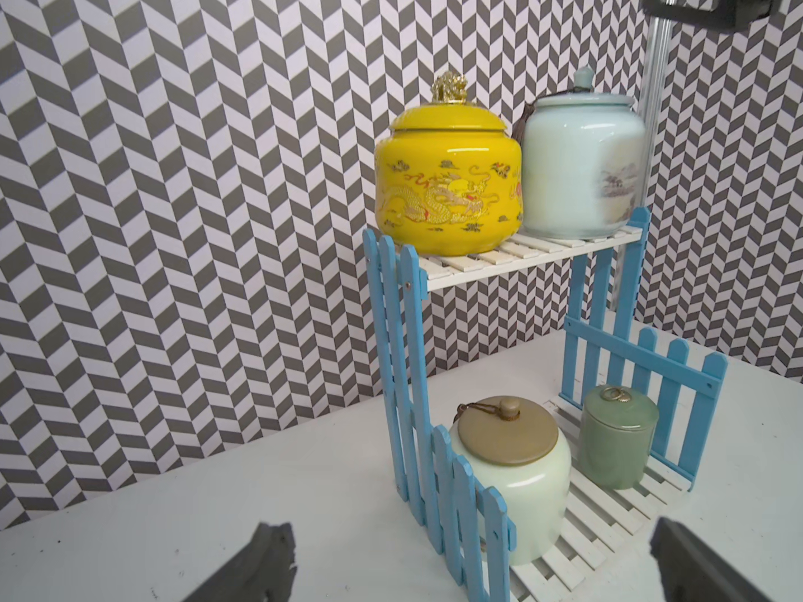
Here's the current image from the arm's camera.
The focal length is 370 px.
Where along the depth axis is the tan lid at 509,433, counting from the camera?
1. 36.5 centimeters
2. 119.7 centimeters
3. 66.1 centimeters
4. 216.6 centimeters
1
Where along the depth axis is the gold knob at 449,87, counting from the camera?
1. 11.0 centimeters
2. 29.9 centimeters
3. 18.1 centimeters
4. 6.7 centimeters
2
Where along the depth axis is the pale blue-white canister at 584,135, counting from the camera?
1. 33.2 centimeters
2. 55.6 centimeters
1
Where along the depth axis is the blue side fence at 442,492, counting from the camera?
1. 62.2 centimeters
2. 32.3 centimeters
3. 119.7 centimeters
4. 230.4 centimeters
2
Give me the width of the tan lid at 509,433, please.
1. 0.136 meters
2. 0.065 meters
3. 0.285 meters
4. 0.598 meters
2
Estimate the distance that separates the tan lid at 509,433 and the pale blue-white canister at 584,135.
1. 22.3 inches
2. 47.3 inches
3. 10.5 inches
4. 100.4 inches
3
